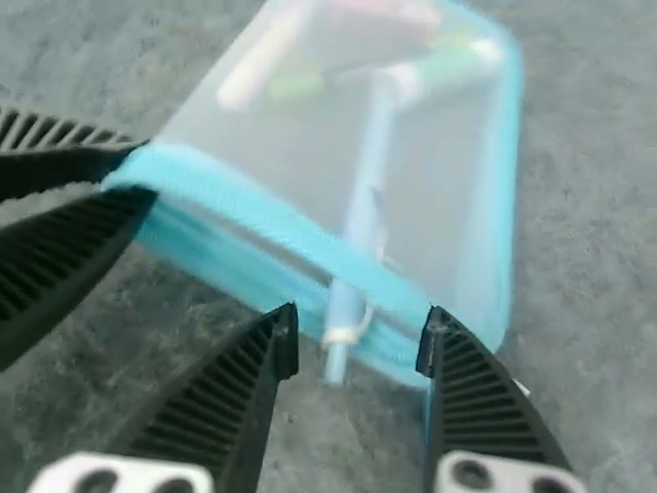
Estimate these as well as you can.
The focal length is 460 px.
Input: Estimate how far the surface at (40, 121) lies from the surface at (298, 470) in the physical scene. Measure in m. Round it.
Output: Around 0.16 metres.
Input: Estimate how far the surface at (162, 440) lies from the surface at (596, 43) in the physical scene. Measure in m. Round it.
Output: Around 0.32 metres.
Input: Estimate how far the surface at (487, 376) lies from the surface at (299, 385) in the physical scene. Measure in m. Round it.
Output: Around 0.12 metres.
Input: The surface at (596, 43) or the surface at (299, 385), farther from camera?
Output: The surface at (596, 43).
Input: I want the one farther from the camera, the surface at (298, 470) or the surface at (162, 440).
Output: The surface at (298, 470).
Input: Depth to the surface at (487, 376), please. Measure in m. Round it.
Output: Around 0.10 metres.
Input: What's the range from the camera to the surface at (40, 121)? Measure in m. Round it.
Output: Around 0.13 metres.
